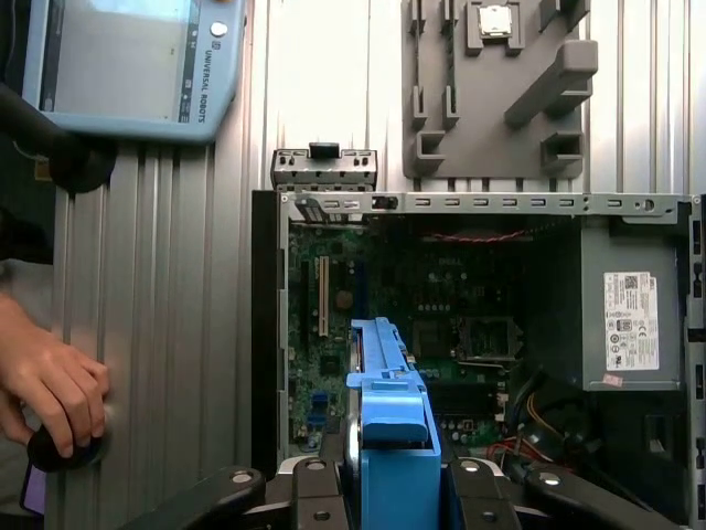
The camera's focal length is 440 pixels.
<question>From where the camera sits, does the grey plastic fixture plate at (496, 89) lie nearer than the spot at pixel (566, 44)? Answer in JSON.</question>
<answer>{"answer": false}</answer>
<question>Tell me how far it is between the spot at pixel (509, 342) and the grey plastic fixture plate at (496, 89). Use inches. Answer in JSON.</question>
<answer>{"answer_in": 11.3}</answer>
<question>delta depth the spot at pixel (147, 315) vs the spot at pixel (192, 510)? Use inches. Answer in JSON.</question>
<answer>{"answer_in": 15.9}</answer>
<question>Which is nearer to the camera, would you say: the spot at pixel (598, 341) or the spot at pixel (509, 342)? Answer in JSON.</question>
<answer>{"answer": "spot at pixel (598, 341)"}</answer>
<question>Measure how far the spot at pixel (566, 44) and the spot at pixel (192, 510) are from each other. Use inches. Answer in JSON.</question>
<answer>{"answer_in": 16.6}</answer>
